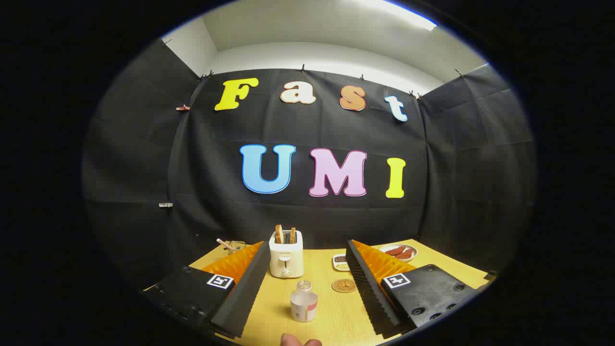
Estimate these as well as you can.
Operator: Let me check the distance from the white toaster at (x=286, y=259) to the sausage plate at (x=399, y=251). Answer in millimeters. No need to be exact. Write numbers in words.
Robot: Five hundred sixty-one millimetres
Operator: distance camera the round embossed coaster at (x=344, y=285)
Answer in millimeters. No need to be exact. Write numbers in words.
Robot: Three hundred ninety-four millimetres
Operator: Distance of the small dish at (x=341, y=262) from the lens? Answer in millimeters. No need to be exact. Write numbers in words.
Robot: Five hundred sixty-eight millimetres
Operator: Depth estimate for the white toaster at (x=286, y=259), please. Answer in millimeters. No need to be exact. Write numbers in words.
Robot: Four hundred thirty-three millimetres
